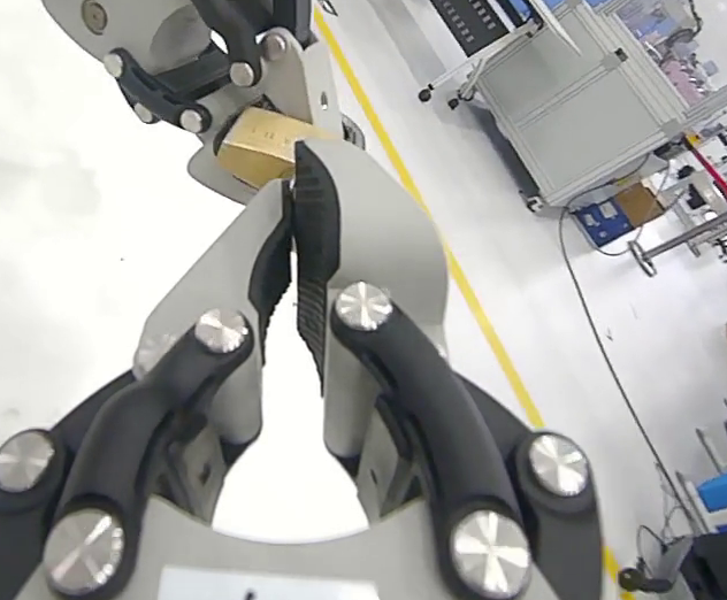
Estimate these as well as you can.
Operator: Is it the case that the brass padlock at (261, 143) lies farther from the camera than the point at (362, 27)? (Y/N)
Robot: N.
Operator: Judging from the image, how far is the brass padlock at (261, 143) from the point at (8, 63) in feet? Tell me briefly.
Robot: About 1.0 feet apart.
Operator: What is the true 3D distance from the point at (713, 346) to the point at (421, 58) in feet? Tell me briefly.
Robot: The distance is about 10.2 feet.
